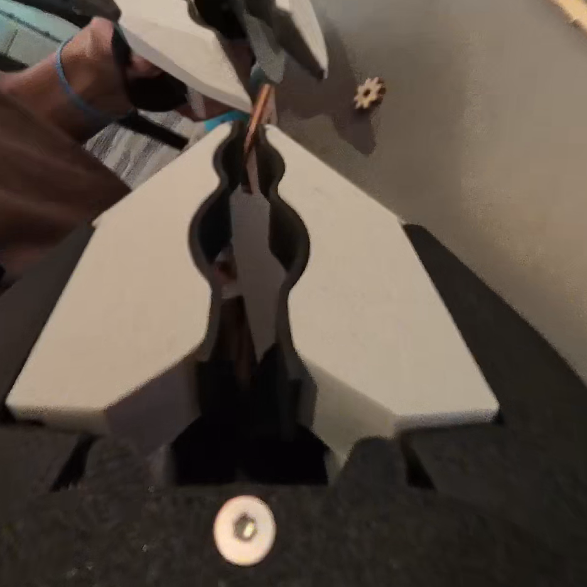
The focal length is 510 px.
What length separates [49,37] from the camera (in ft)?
12.21

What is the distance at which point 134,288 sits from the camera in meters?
0.08

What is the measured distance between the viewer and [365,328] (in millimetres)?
79

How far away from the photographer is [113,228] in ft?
0.30

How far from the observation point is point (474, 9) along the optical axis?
172mm

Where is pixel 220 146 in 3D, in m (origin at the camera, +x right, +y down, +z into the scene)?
(-0.017, -0.035, 0.113)

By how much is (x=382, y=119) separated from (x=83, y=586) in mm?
182

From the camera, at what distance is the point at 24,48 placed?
3.94 m

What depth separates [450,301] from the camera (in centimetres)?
8.4

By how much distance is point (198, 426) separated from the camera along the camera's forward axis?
0.25m

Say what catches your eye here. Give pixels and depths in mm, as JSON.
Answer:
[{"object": "tiny gear", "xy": [369, 93], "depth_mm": 205}, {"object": "wooden stick", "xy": [574, 6], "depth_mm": 139}]

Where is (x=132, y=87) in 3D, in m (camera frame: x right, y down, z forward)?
(-0.097, -0.123, 0.276)
